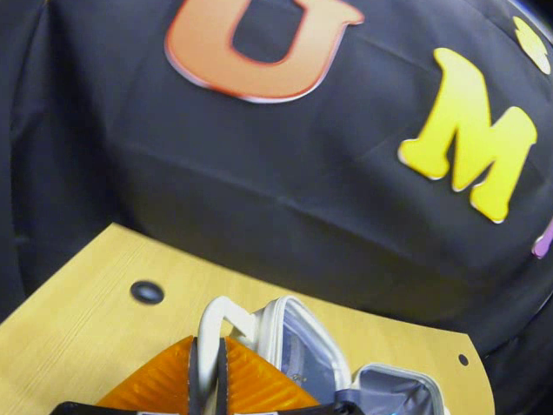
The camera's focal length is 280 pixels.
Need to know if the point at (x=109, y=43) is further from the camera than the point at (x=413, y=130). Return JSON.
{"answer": false}
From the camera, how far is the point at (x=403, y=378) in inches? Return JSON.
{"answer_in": 13.0}
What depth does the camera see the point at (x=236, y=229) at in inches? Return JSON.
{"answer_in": 18.6}
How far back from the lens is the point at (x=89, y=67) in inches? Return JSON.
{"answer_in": 12.8}
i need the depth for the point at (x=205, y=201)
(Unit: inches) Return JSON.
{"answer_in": 17.7}
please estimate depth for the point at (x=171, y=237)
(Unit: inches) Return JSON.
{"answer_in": 18.7}
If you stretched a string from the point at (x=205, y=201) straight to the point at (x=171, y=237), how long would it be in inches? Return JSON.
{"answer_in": 4.1}
